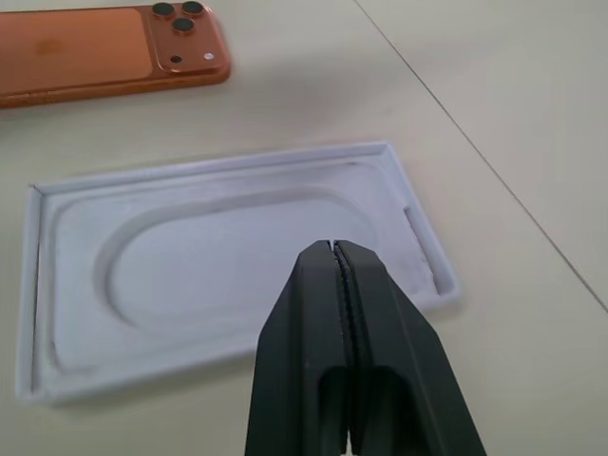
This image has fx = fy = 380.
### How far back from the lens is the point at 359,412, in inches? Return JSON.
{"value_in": 2.4}

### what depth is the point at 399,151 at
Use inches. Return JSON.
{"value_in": 9.5}

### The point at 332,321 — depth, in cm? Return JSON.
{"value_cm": 6.5}

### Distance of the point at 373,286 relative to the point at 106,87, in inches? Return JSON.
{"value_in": 9.1}

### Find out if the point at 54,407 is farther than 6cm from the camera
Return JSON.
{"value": true}

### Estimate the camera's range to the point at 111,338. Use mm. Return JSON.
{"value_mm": 154}

